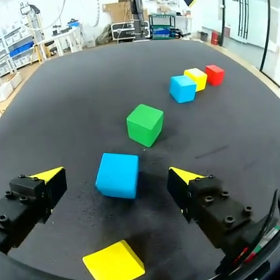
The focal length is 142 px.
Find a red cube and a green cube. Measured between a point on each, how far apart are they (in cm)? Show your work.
Red cube: at (214, 75), depth ≈ 21.2 cm
Green cube: at (144, 124), depth ≈ 13.7 cm
Offset in the image plane ≈ 17.5 cm
Depth offset = 21.2 - 13.7 = 7.5 cm
Total distance = √(offset in the image plane² + depth offset²) = √(17.5² + 7.5²) = 19.0 cm
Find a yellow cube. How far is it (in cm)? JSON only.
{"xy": [196, 78], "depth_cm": 20.0}
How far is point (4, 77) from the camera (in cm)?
317.9
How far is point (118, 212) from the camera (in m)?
0.104
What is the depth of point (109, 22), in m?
3.178
